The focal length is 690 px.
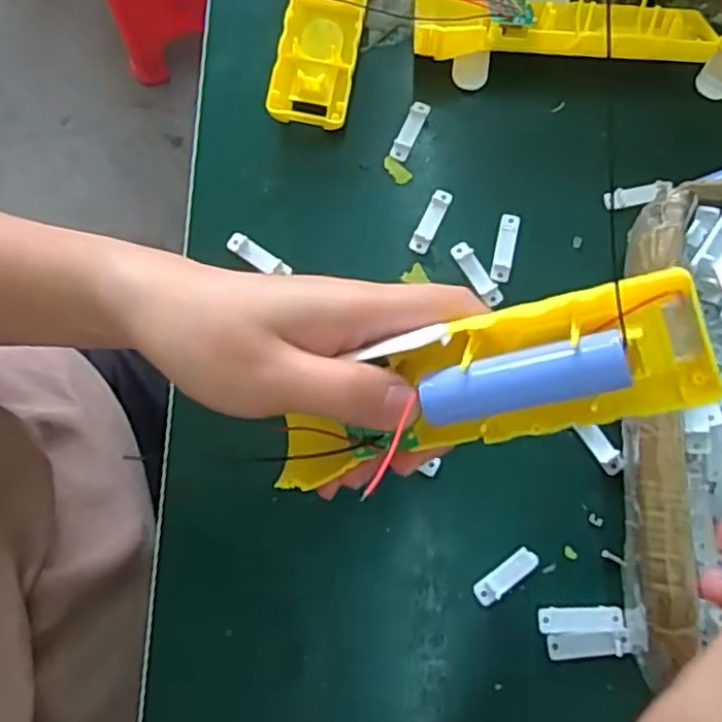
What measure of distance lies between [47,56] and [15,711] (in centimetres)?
117.6

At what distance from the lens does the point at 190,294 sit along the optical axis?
24.9cm

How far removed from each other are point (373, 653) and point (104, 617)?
0.148 metres

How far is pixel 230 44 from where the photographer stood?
37.5 cm

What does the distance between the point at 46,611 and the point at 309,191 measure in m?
0.238

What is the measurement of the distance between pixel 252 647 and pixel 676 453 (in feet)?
0.663

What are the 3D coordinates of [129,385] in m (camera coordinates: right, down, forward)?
(-0.142, 0.009, 0.448)

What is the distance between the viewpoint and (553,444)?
33.9cm

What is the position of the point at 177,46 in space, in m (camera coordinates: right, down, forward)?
(-0.300, -0.527, 1.090)

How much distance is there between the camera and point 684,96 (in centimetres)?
36.8

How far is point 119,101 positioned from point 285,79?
3.097 feet

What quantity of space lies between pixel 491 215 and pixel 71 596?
0.281 m

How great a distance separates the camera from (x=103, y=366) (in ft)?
1.468

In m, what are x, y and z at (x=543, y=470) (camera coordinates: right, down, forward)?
(0.089, 0.049, 0.339)

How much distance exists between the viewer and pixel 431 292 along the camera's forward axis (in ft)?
0.786

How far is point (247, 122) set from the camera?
369 millimetres

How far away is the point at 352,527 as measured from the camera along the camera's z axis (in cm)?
34.1

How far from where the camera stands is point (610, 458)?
33.6 centimetres
